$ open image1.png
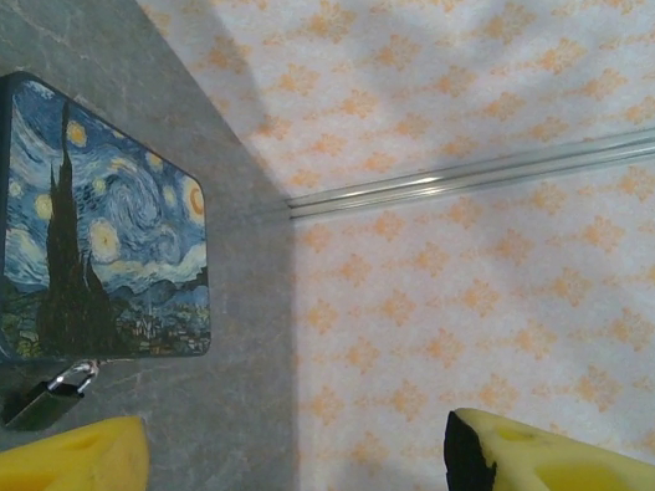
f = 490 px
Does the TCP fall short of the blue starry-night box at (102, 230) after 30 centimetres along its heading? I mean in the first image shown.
No.
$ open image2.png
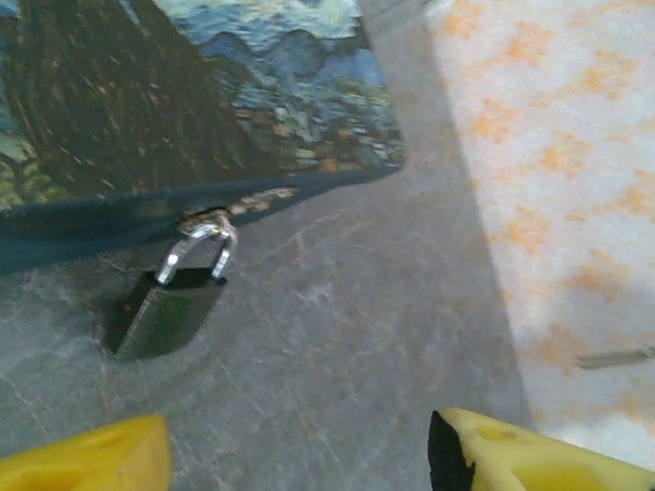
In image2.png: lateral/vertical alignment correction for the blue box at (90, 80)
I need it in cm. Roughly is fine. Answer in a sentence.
The gripper is lined up with the blue box at (90, 80) once it moves 4 centimetres left and 6 centimetres up.
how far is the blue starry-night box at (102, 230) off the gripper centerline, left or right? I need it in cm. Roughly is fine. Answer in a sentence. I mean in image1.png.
Measured sideways from the fingers, the position of the blue starry-night box at (102, 230) is 10 centimetres left.
